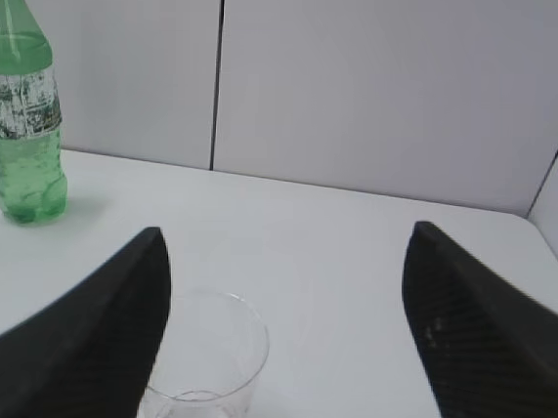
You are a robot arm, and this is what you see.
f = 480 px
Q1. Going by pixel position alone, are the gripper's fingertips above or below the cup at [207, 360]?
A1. above

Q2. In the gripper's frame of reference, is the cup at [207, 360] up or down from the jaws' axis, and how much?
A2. down by 19.5 centimetres

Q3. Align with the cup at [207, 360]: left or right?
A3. left

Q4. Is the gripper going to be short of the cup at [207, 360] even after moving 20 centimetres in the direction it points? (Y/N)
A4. N

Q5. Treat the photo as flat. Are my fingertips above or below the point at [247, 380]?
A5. above

